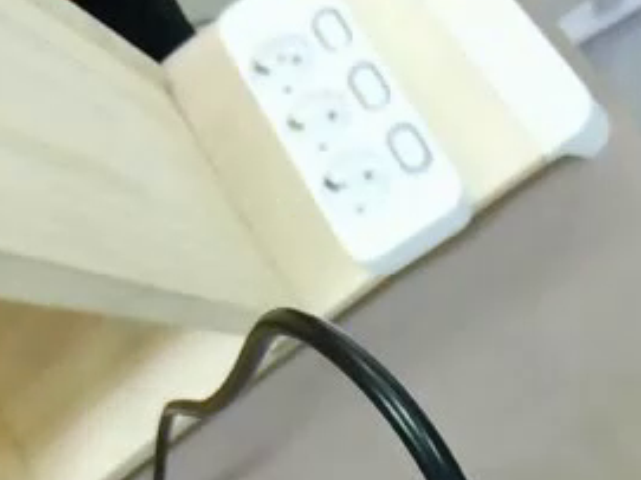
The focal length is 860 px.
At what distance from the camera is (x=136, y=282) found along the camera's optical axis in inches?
11.67

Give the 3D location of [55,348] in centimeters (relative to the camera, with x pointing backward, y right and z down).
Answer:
(-50.6, -16.3, 6.1)

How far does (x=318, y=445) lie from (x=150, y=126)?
217 mm

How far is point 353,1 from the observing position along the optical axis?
50.5cm

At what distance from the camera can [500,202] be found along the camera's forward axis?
0.506 metres

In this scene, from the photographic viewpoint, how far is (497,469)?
0.478m

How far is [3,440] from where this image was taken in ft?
1.629

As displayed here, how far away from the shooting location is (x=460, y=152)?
0.466 metres

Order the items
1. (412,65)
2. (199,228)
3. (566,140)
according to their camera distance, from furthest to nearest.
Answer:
(412,65) → (566,140) → (199,228)

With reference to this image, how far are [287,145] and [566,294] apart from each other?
0.182 meters

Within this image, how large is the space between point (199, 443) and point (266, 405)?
0.053 m

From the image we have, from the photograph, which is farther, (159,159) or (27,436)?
(27,436)

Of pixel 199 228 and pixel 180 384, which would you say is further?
pixel 180 384

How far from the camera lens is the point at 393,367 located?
508 mm

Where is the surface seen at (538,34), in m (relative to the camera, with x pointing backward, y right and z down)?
(-0.464, 0.118, -0.119)

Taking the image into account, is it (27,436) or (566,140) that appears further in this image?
(27,436)

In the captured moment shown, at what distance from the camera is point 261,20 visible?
478 millimetres

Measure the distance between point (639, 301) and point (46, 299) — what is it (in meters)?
0.342

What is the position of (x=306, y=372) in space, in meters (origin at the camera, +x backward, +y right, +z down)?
(-0.525, -0.009, 0.081)

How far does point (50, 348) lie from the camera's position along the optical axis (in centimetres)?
50.7

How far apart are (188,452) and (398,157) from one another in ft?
0.795

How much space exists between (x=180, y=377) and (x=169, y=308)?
6.11 inches

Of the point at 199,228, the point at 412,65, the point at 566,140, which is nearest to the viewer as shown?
the point at 199,228
